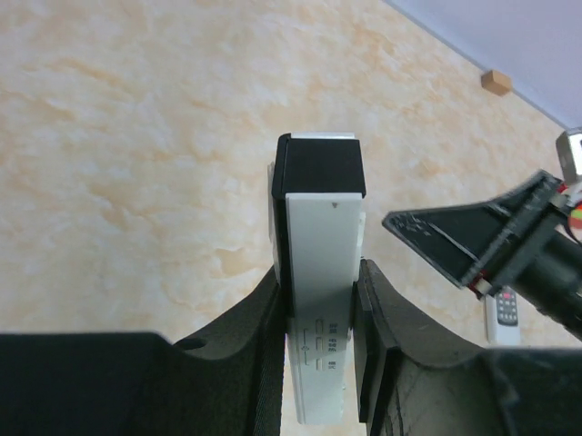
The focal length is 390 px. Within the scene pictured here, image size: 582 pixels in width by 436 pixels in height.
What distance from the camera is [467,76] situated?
0.646 meters

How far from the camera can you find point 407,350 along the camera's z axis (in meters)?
0.072

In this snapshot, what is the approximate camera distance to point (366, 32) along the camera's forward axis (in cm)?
56.3

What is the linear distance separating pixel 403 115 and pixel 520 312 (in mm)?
343

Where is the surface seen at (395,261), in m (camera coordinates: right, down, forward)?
(0.131, 0.054, 0.482)

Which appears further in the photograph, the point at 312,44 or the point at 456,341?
the point at 312,44

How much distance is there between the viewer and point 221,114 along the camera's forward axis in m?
0.430

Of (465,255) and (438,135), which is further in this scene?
(438,135)

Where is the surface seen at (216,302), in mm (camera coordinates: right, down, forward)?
(-69, 80, 380)

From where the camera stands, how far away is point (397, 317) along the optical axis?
0.315 ft

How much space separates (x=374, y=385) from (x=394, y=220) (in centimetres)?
22.5

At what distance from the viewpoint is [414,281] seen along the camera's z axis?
488 millimetres

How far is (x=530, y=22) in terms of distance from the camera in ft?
1.942

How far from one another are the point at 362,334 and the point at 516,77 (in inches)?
30.50

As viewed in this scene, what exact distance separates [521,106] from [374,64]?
0.347 m

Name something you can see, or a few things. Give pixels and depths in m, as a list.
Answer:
- remote control (505, 320): 0.518 m

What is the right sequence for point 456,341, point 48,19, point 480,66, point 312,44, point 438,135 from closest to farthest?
point 456,341, point 48,19, point 312,44, point 438,135, point 480,66

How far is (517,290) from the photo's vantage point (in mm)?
280
